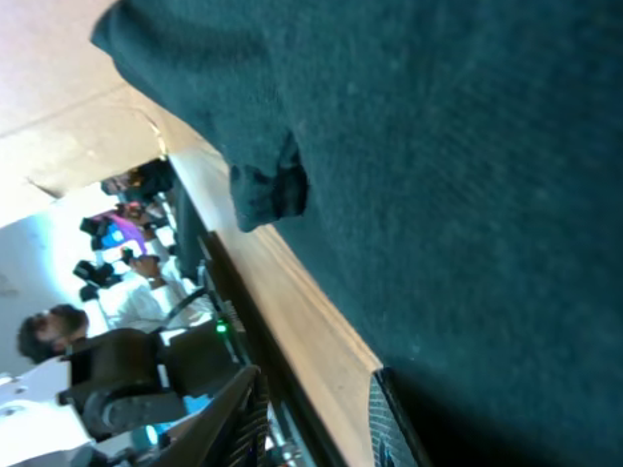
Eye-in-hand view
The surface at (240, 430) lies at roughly 0.080 meters from the camera.
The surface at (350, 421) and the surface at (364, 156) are 0.184 meters apart.
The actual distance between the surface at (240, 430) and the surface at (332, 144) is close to 0.056 meters.
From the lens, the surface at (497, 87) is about 0.049 meters away.
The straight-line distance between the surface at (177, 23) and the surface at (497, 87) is 0.100 meters.
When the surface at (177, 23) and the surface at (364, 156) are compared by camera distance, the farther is the surface at (177, 23).
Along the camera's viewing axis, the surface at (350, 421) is 0.222 meters out.
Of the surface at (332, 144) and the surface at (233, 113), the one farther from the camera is the surface at (233, 113).
